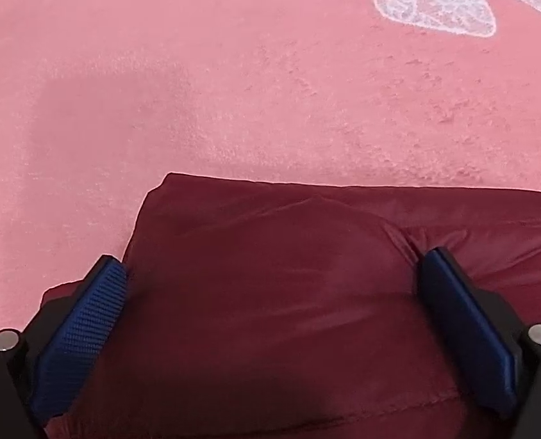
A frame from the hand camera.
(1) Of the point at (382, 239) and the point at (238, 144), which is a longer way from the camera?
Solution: I'd go with the point at (238, 144).
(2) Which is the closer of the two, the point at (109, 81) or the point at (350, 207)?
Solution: the point at (350, 207)
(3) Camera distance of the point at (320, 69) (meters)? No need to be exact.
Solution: About 0.22 m from the camera.
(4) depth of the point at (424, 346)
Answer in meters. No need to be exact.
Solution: 0.10 m or so.
